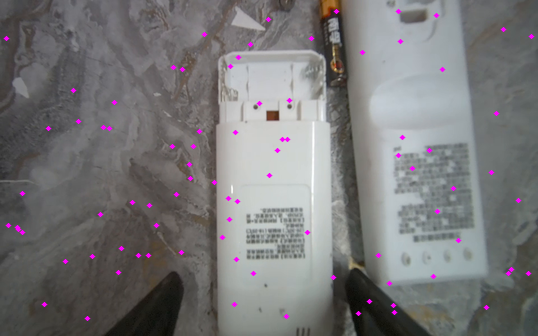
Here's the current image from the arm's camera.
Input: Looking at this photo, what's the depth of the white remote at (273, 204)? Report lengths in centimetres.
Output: Approximately 8.3 cm
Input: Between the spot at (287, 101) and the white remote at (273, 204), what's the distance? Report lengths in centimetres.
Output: Approximately 4.4 cm
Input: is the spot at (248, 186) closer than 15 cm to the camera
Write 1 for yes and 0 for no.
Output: 1
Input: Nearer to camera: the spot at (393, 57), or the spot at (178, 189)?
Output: The spot at (393, 57)
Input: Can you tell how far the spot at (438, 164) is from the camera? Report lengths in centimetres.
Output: Approximately 8.0 cm
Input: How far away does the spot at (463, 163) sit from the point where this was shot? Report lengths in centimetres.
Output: Approximately 8.0 cm
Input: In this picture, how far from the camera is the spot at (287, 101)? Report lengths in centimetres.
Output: Approximately 8.7 cm
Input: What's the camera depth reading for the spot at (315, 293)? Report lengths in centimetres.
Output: Approximately 8.2 cm
